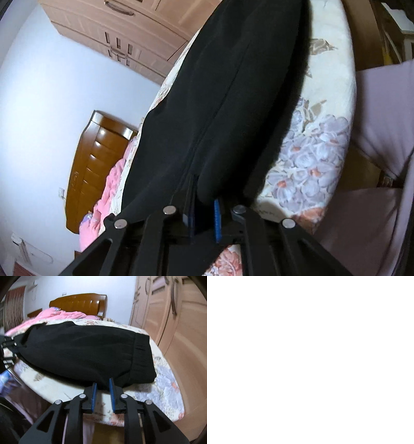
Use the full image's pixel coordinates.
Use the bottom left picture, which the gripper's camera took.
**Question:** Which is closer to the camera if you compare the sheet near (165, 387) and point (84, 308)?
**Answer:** Of the sheet near (165, 387) and point (84, 308), the lower depth value goes to the sheet near (165, 387).

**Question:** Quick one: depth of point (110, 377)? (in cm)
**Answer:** Along the camera's viewing axis, point (110, 377) is 13.1 cm out.

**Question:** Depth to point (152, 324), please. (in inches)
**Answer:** The camera sees point (152, 324) at a depth of 15.5 in.

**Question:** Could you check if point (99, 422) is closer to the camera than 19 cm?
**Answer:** yes

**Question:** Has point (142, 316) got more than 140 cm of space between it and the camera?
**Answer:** no

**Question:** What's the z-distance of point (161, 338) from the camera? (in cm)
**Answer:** The z-distance from the camera to point (161, 338) is 27.8 cm.

